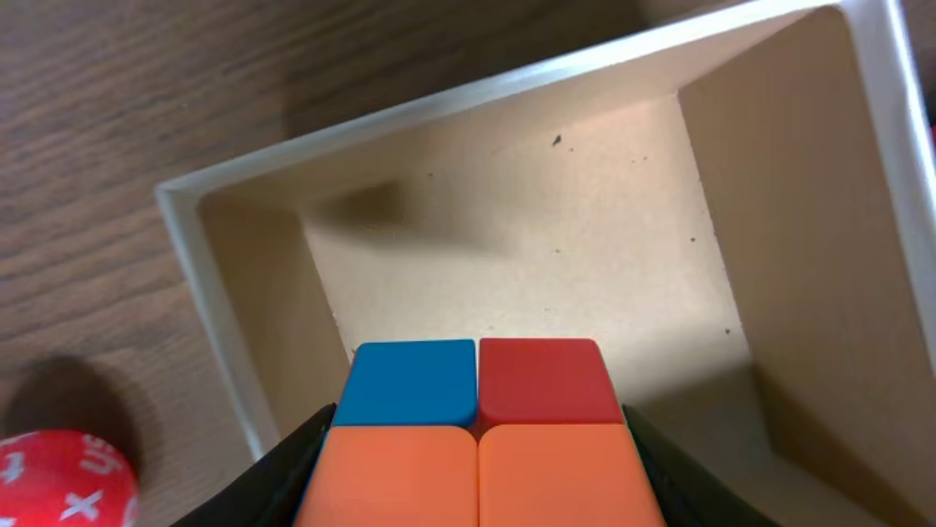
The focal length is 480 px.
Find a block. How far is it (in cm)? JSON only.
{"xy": [563, 477], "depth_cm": 6.8}
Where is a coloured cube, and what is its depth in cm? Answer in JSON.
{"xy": [544, 387], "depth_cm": 8.2}
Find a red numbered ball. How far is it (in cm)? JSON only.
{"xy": [66, 475], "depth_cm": 17.0}
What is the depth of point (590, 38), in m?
0.214
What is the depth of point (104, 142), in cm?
20.1
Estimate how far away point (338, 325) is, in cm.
21.3
